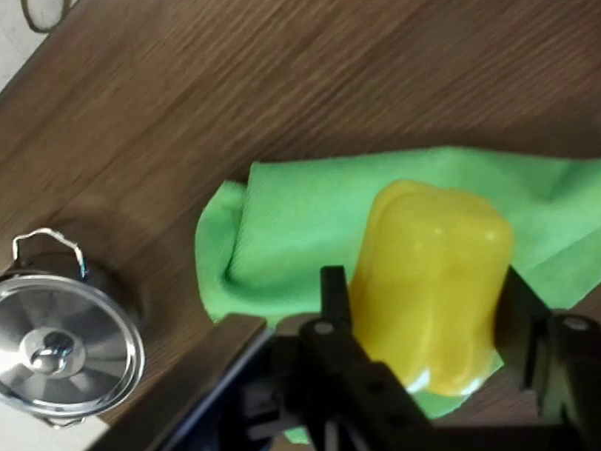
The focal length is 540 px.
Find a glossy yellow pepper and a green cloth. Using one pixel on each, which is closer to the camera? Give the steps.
Glossy yellow pepper: pixel (434, 259), depth: about 14.7 cm
Green cloth: pixel (280, 227), depth: about 27.6 cm
Depths: 14.7 < 27.6
Closer: glossy yellow pepper
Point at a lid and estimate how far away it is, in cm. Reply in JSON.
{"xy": [52, 346], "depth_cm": 30.0}
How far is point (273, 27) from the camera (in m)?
0.252
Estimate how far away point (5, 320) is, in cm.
29.4
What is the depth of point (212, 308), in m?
0.289
